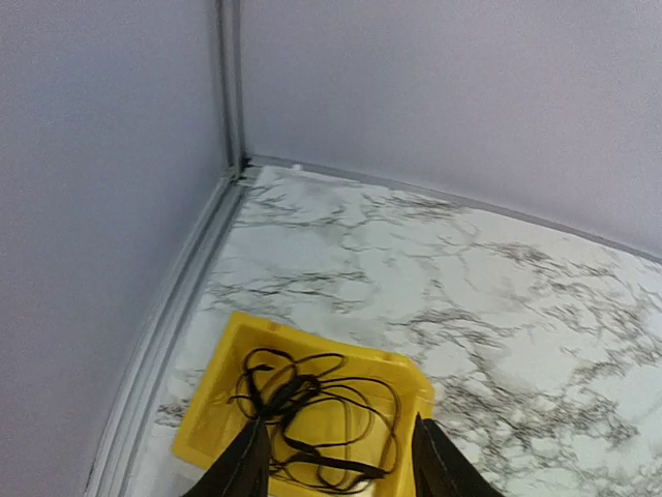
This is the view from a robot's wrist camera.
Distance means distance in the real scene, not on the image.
distance from point column 33, row 290 to point column 368, row 159 is roughly 43.7 cm
The distance between the lens and point column 368, row 159 is 49.2 cm.
The distance from the camera to point column 150, row 121 comes out to 29.5 cm.
The direct distance between point column 94, row 76 and point column 416, row 180 works out to 42.7 cm.
Point column 531, row 475 appears at a camera distance of 26.0 cm.
The estimated depth of point column 416, row 180 from the camera is 49.9 cm.
